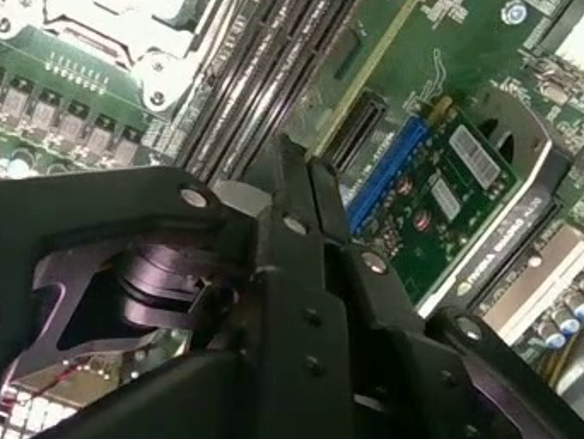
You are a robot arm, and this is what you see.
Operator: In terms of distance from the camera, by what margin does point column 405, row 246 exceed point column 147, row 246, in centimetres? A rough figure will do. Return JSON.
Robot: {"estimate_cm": 11}
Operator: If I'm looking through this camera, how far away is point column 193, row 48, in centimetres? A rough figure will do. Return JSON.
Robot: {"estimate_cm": 22}
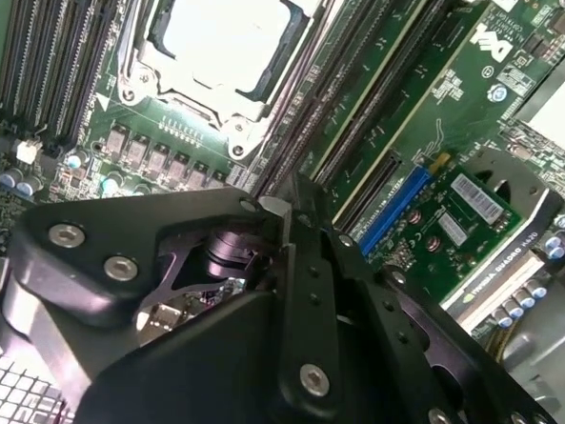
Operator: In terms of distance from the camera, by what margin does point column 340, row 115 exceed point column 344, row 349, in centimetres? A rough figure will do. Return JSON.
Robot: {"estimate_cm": 9}
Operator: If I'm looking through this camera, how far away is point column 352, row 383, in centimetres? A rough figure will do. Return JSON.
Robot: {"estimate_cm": 8}
